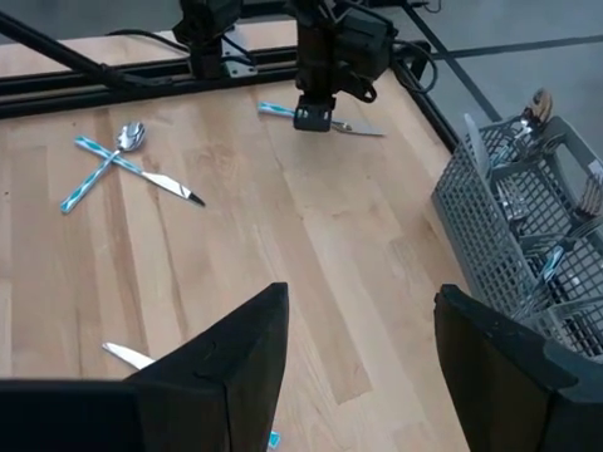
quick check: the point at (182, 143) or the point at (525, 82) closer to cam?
Of the point at (525, 82) and the point at (182, 143), the one nearer the lens is the point at (182, 143).
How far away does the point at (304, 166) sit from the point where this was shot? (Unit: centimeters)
In this image, the depth of the point at (304, 166) is roughly 66 cm.
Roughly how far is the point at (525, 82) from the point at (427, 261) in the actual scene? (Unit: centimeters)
The distance separating the point at (525, 82) and the point at (427, 261) is roughly 221 cm.
